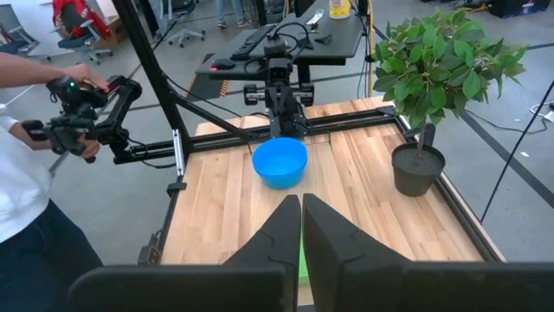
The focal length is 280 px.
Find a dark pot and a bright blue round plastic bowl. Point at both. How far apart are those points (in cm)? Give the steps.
Dark pot: pixel (418, 165), depth ≈ 68.6 cm
Bright blue round plastic bowl: pixel (280, 157), depth ≈ 64.5 cm
Difference in the image plane ≈ 34.1 cm
Depth difference = 68.6 − 64.5 = 4.1 cm
Distance = √(difference in the image plane² + depth difference²) = √(34.1² + 4.1²) = 34.3 cm
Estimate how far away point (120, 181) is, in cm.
222.9
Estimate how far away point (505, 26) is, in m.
3.279
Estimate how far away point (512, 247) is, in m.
1.420
